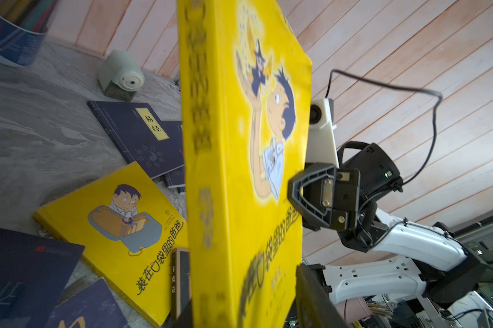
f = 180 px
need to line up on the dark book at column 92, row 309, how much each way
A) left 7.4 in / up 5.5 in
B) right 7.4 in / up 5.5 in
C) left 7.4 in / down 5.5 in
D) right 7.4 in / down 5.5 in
C) left 7.4 in / down 5.5 in
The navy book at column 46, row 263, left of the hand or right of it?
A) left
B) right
A) left
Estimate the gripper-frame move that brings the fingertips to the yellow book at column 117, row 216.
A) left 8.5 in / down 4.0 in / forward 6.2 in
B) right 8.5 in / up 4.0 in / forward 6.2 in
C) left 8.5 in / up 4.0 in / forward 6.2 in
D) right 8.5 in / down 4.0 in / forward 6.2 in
A) left 8.5 in / down 4.0 in / forward 6.2 in
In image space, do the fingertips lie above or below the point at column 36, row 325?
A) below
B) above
B) above
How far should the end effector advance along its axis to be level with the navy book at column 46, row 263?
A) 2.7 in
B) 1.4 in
A) 2.7 in
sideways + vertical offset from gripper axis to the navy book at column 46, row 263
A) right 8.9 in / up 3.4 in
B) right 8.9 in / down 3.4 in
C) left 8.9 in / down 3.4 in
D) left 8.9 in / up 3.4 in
C) left 8.9 in / down 3.4 in
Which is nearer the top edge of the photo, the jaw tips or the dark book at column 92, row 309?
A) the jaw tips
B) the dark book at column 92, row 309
A) the jaw tips
